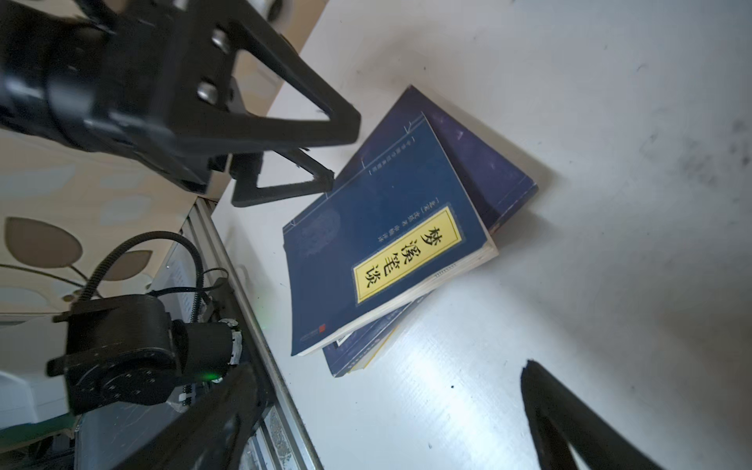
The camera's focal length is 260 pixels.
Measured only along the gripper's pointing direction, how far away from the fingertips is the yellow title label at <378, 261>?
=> About 0.110 m.
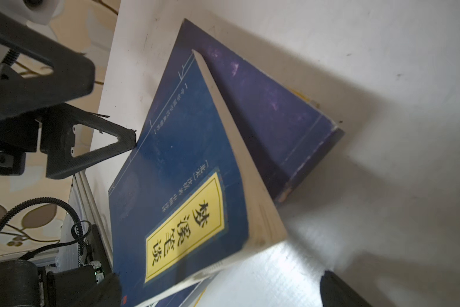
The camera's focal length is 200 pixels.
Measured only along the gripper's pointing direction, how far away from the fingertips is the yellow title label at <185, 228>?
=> About 0.026 m.
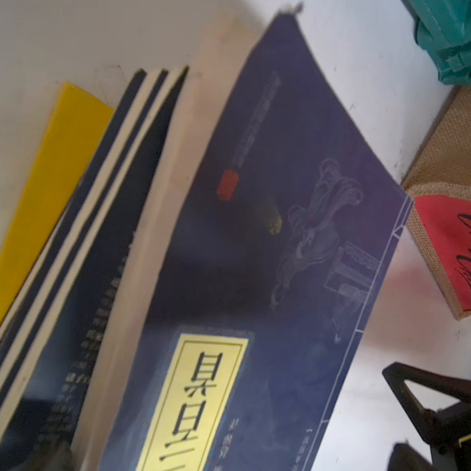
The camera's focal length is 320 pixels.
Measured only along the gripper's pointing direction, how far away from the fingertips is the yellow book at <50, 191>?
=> About 0.072 m.
